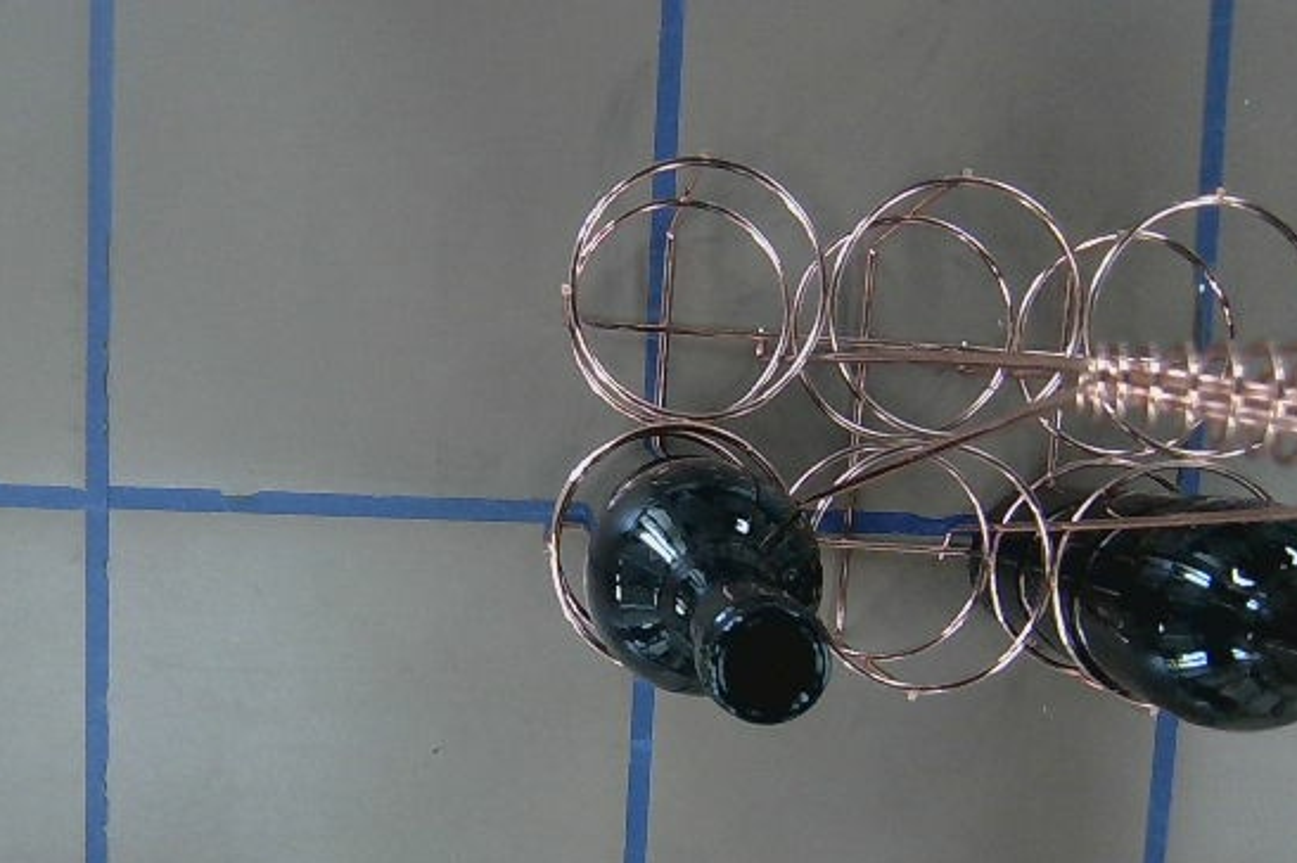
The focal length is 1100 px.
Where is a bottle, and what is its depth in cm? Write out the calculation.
Pixel: (700, 546)
Endpoints: (589, 590), (819, 590)
Size in pixels = 819 - 589 = 230 px
Physical size: about 6.8 cm
Depth = focal length * physical size / size in pixels = 1100 * 6.8 / 230 = 32.5 cm
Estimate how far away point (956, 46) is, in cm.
46.8
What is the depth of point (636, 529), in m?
0.329
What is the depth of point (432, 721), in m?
0.495
